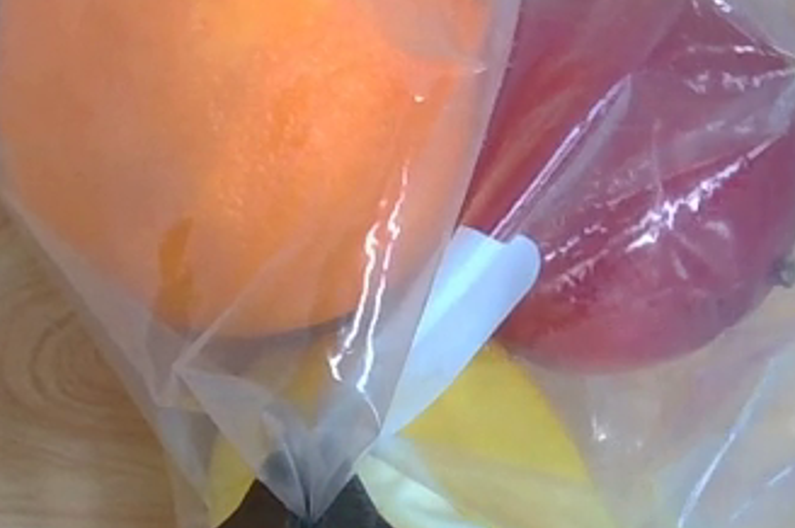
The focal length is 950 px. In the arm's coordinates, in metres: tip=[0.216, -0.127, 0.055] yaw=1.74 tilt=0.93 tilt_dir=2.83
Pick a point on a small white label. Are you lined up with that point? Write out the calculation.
Small white label: at (473, 289)
Going straight down, the gripper lands at: (184, 420)
Gap right in the image ≈ 0.015 m
Gap up in the image ≈ 0.028 m
Image right, in the arm's axes = (cos(yaw), sin(yaw)) = (cos(1.74), sin(1.74)) = (-0.168, 0.986)
Image up, in the arm's axes = (-sin(yaw), cos(yaw)) = (-0.986, -0.168)
Move = gap right * image right + gap up * image up = 0.015 * (-0.168, 0.986) + 0.028 * (-0.986, -0.168) = (-0.030, 0.010) m
Goal = tip + move = (0.216, -0.127) + (-0.030, 0.010) = (0.186, -0.117) m
Distance to move = sqrt((-0.030)^2 + 0.010^2) = 0.032 m
Lined up (within 0.02 m)? 0.032 >= 0.02, so no
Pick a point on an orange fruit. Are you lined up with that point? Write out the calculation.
Orange fruit: at (224, 61)
Going straight down, the gripper lands at: (184, 420)
Gap right in the image ≈ -0.022 m, after correcting for the viewing angle (in raw pixels, the point is right of the landing spot)
Gap up in the image ≈ 0.056 m
Image right, in the arm's axes = (cos(yaw), sin(yaw)) = (cos(1.74), sin(1.74)) = (-0.168, 0.986)
Image up, in the arm's axes = (-sin(yaw), cos(yaw)) = (-0.986, -0.168)
Move = gap right * image right + gap up * image up = -0.022 * (-0.168, 0.986) + 0.056 * (-0.986, -0.168) = (-0.052, -0.031) m
Goal = tip + move = (0.216, -0.127) + (-0.052, -0.031) = (0.164, -0.158) m
Distance to move = sqrt((-0.052)^2 + (-0.031)^2) = 0.061 m
Lined up (within 0.02 m)? 0.061 >= 0.02, so no
